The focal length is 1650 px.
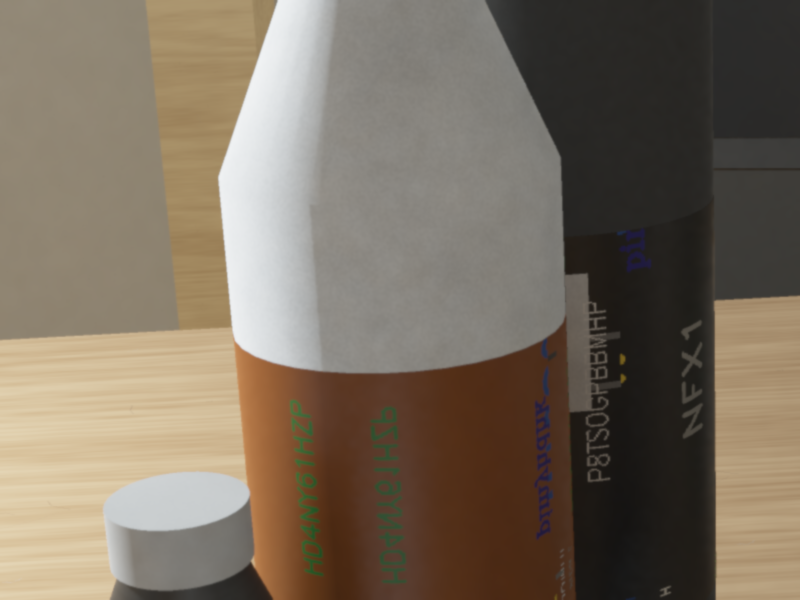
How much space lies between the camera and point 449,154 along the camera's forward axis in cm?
33.6

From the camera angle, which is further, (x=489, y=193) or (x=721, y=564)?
(x=721, y=564)

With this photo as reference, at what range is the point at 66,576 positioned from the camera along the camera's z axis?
606 mm

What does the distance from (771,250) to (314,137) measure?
4.482 ft

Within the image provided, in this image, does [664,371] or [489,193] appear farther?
[664,371]

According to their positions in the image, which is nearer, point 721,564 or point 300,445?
point 300,445

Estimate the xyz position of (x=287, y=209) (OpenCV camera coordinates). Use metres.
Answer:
(-0.023, -0.019, 0.340)

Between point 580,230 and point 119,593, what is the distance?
15.3cm

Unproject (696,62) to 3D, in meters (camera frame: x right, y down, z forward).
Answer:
(0.077, -0.061, 0.428)

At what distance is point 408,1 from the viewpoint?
339mm

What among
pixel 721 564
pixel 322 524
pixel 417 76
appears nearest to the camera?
pixel 417 76

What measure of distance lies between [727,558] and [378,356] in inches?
11.23

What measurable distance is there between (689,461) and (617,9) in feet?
0.418

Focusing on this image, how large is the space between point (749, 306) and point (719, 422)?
171 millimetres

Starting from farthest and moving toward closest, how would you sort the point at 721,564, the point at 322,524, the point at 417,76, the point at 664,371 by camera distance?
1. the point at 721,564
2. the point at 664,371
3. the point at 322,524
4. the point at 417,76

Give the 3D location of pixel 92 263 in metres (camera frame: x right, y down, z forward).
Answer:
(-0.571, -0.068, 3.071)

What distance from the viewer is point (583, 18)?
40.6 centimetres

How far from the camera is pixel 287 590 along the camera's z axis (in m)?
0.371

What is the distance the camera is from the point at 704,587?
1.547 ft

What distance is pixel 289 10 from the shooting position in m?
0.348

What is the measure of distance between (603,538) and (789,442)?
0.265 meters

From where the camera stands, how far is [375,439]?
348mm

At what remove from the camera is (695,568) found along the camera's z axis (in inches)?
18.31
